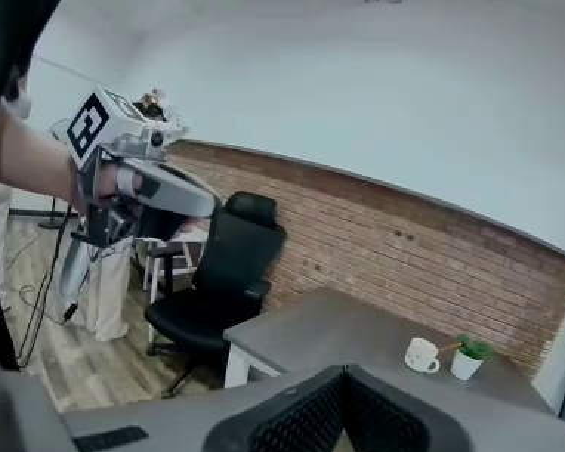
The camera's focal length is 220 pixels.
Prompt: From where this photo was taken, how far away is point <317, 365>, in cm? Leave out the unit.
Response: 53.3

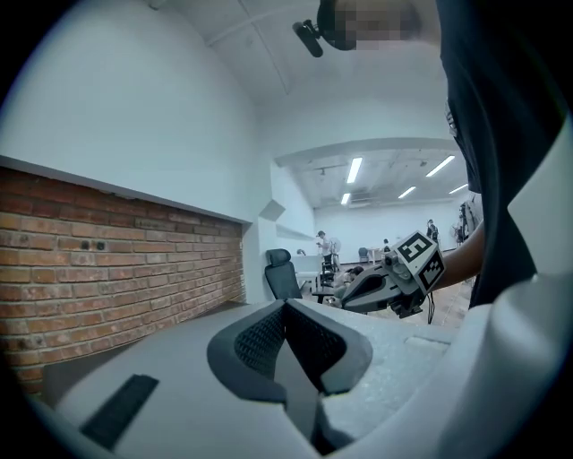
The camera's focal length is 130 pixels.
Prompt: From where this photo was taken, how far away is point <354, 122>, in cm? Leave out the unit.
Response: 110.5

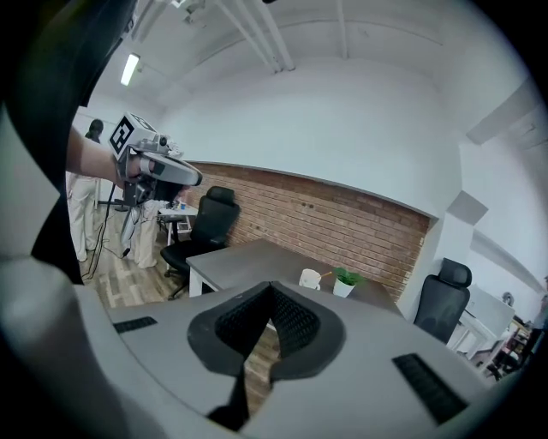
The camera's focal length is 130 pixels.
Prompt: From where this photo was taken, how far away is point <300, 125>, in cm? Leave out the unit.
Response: 97.9

